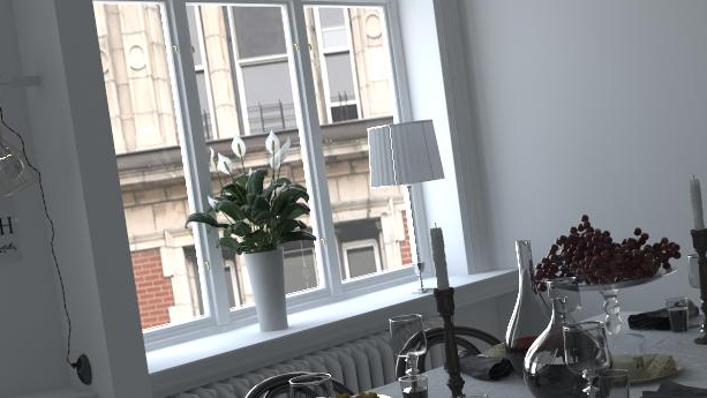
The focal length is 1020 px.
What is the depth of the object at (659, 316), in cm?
304.4
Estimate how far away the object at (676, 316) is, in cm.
288.0
